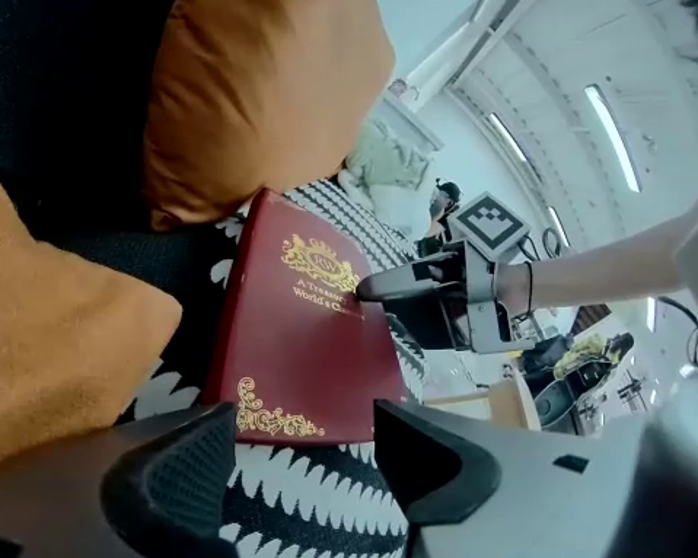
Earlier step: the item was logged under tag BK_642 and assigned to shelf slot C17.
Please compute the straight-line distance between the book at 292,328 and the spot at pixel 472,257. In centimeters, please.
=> 17.3
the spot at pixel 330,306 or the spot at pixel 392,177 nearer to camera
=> spot at pixel 330,306
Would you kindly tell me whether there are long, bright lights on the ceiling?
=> Yes, there are long, bright lights on the ceiling.
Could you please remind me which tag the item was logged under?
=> The item was logged under tag BK_642.
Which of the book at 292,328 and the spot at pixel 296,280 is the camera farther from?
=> spot at pixel 296,280
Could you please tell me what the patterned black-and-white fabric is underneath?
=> A dark red book
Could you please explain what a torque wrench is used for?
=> A torque wrench is used to tighten a fastener to a specific torque.
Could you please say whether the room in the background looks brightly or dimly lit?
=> The room in the background looks brightly lit.
